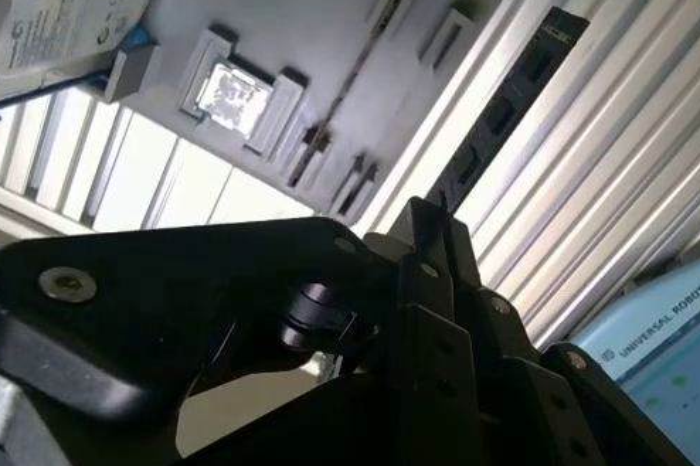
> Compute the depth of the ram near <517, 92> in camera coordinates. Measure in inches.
It's 5.5 in away.
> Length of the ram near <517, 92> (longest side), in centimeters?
Approximately 5.8 cm.
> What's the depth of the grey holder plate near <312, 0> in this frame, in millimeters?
The grey holder plate near <312, 0> sits about 318 mm away.
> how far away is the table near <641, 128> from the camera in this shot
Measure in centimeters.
It's about 35.8 cm away.
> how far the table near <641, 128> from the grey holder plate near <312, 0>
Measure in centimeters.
approx 21.8 cm
